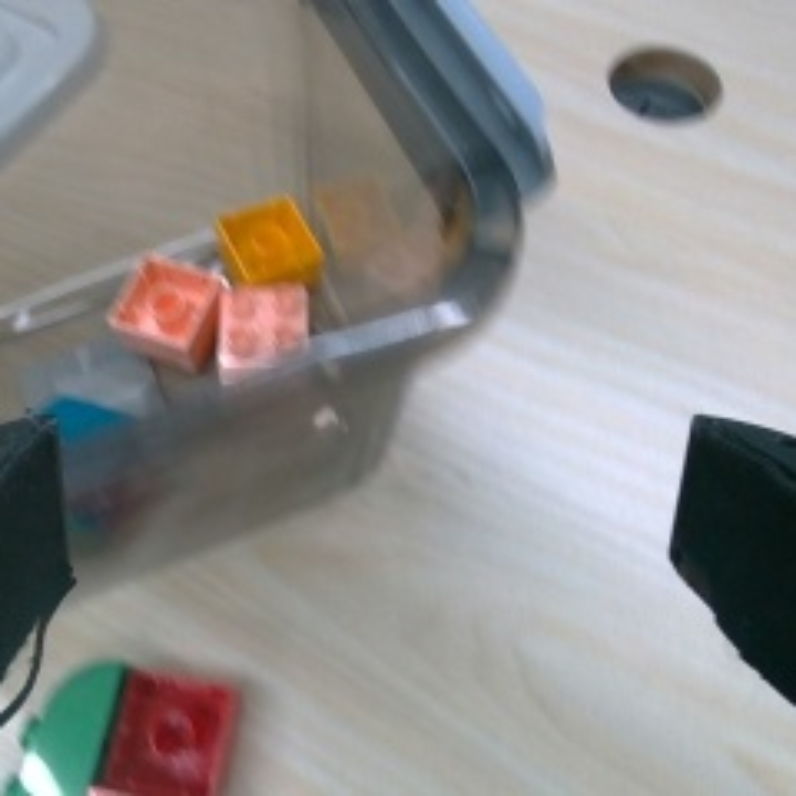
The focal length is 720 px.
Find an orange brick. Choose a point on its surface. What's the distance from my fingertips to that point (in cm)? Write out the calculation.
Where the fingertips would meet: at (364, 439), depth ≈ 11.2 cm
Orange brick: at (164, 306), depth ≈ 26.5 cm
Ahead = object depth - fingertip depth = 26.5 - 11.2 = 15.3 cm
Right of the fingertips ≈ -6.1 cm
Down from the fingertips ≈ -4.0 cm
Straight-line distance = √(ahead² + right² + down²) = √(15.3² + (-6.1)² + (-4.0)²) = 16.9 cm
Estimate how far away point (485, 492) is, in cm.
25.2
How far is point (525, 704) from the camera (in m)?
0.22
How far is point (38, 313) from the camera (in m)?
0.30
